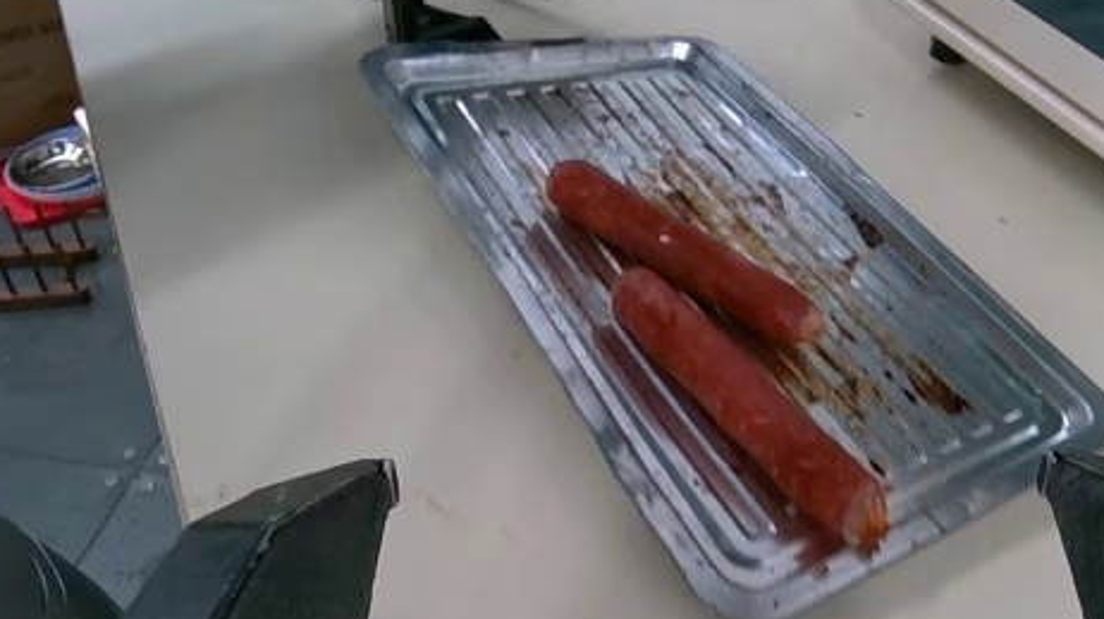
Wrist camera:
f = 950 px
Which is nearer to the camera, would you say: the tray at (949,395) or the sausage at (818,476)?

sausage

